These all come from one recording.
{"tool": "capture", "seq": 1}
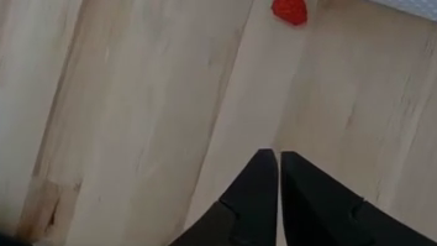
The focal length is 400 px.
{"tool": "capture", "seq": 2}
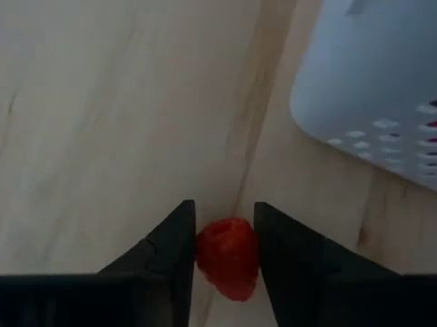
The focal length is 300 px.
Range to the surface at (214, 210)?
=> 0.12 metres
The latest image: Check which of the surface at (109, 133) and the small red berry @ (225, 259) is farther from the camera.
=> The surface at (109, 133)
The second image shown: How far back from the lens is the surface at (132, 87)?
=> 0.13 metres
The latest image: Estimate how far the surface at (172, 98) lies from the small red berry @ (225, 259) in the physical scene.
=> 0.07 metres
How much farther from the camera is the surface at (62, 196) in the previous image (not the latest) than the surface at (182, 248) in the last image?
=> 0.27 metres
